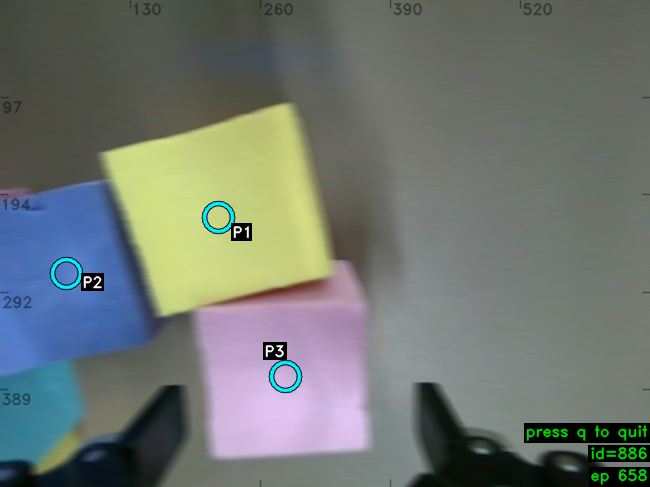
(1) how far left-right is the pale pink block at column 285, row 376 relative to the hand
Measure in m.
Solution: 0.004 m to the left.
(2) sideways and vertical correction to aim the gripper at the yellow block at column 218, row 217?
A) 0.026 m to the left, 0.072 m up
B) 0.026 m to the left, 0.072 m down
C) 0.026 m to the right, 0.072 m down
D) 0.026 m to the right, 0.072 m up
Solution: A
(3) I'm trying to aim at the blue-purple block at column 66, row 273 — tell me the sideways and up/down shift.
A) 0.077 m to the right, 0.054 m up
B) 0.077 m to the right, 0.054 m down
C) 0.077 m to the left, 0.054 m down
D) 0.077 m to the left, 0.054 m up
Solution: D
